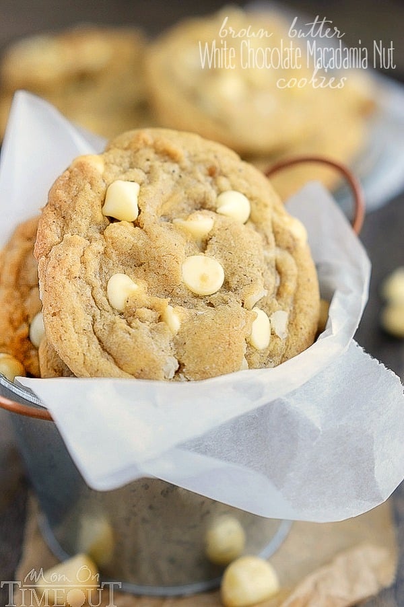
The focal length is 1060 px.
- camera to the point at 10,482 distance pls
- 0.324 m.
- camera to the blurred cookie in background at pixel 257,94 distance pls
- 0.399 m.
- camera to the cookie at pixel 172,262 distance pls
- 0.256 m.
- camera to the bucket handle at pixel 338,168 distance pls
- 0.304 m.
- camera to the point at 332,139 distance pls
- 0.408 m.
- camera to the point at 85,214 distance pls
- 0.258 m.
